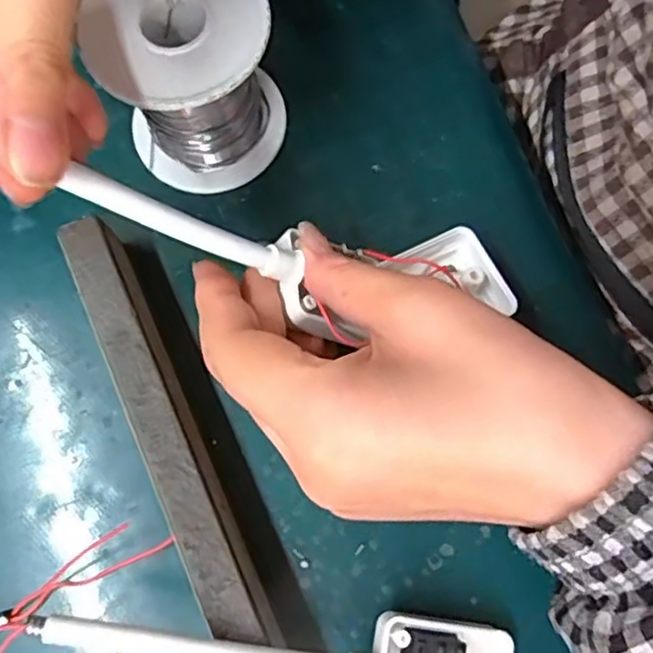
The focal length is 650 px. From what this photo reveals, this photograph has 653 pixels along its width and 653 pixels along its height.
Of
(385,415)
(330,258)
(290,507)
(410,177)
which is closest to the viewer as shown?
(385,415)

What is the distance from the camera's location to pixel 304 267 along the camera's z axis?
22.0 cm

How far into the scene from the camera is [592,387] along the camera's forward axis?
6.78 inches

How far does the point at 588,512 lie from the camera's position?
166 millimetres

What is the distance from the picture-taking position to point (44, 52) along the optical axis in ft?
0.497

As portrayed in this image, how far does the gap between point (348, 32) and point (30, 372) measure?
20.7cm

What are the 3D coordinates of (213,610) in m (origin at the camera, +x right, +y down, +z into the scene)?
(-0.036, 0.091, 0.207)

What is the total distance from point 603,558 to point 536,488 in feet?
0.082

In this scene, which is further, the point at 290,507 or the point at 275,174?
the point at 275,174

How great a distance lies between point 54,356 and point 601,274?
0.837 ft

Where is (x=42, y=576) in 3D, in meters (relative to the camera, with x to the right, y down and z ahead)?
(-0.106, 0.093, 0.240)

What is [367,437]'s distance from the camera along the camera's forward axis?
162mm

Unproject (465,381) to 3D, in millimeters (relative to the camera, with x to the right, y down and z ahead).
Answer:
(36, 14, 166)

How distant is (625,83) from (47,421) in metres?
0.297

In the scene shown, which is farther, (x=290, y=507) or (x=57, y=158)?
(x=290, y=507)

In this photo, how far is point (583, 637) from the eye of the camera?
7.17 inches

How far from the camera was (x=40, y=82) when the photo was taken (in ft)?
0.504

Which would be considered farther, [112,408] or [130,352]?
[112,408]

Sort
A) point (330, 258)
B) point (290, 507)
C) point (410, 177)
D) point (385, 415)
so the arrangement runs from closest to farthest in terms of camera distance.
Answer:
point (385, 415)
point (330, 258)
point (290, 507)
point (410, 177)

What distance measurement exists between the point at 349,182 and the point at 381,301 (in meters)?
0.103

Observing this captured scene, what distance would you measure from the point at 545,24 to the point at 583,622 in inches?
13.50

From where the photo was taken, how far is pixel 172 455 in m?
0.222

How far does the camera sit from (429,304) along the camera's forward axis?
0.182 metres
